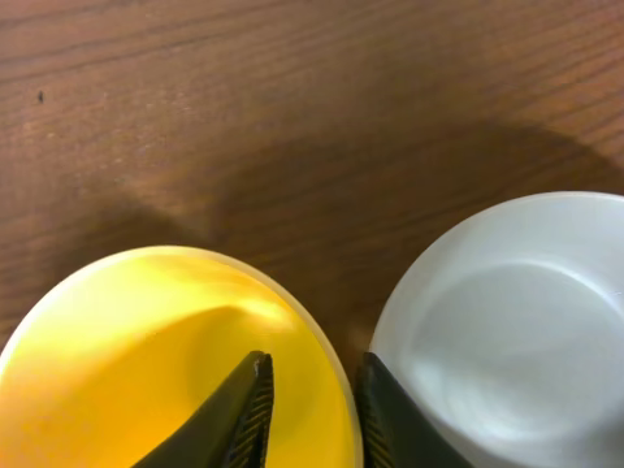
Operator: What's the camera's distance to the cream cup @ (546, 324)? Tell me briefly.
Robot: Somewhere near 15.6 cm.
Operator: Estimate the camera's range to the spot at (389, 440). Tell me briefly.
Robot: Around 6.2 cm.
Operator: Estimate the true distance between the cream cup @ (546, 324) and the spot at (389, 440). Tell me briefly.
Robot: approx 12.1 cm
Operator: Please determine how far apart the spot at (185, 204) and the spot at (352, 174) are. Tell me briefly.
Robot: Around 7.1 cm, point to point.
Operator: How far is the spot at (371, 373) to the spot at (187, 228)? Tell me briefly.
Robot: ~11.4 cm
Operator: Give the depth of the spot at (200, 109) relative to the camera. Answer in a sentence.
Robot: I'd say 18.2 cm.
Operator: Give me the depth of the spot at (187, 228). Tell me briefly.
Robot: Somewhere near 17.4 cm.
